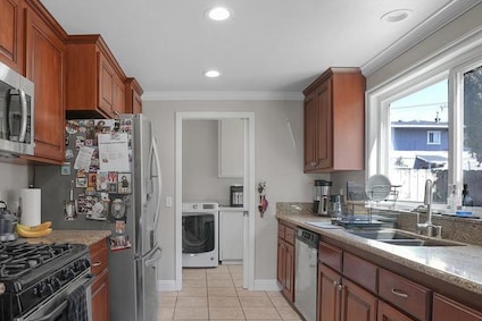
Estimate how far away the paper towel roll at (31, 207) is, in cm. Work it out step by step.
Opposite edges: (30, 187), (30, 226)
True span: about 26.1 cm
Span in the image = 226 - 187 = 39 px
Focal length: about 330 px
Depth = focal length * true span / span in the image = 330 * 26.1 / 39 = 220.8 cm
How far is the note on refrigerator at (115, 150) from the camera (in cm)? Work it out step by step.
Opposite edges: (114, 132), (114, 172)
True span: about 28.6 cm
Span in the image = 172 - 132 = 40 px
Depth = focal length * true span / span in the image = 330 * 28.6 / 40 = 235.9 cm
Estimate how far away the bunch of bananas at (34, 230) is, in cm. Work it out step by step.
Opposite edges: (16, 231), (52, 229)
True span: about 23.6 cm
Span in the image = sqrt((52 - 16)^2 + (231 - 229)^2) = 36 px
Depth = focal length * true span / span in the image = 330 * 23.6 / 36 = 216.3 cm
